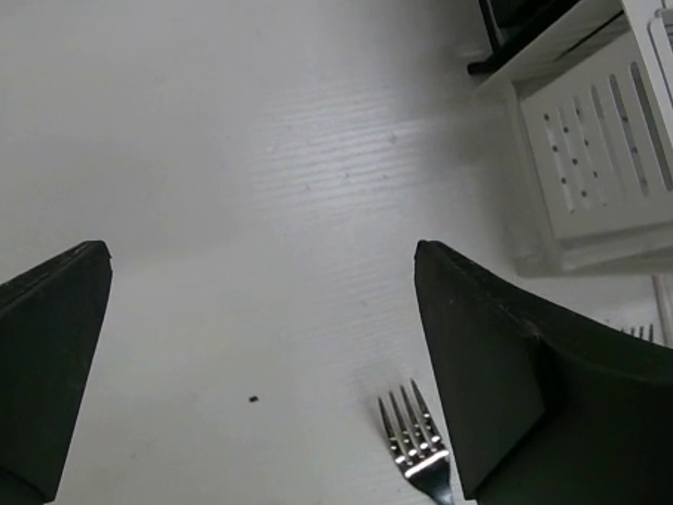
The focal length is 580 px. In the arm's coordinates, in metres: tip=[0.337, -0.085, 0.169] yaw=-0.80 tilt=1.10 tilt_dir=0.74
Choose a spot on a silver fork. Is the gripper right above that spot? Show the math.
Silver fork: pixel (419, 450)
Going straight down, the gripper lands at: (249, 285)
Gap right in the picture ≈ 0.087 m
Gap up in the picture ≈ -0.084 m
Picture right, in the arm's axes = (cos(yaw), sin(yaw)) = (cos(-0.80), sin(-0.80)) = (0.697, -0.717)
Picture up, in the arm's axes = (-sin(yaw), cos(yaw)) = (0.717, 0.697)
Move = gap right × picture right + gap up × picture up = 0.087 × (0.697, -0.717) + (-0.084) × (0.717, 0.697) = (0.000, -0.121) m
Target = tip + move = (0.337, -0.085) + (0.000, -0.121) = (0.337, -0.206) m
Distance to move = √(0.000² + (-0.121)²) = 0.121 m
Lined up (within 0.02 m)? 0.121 ≥ 0.02, so no
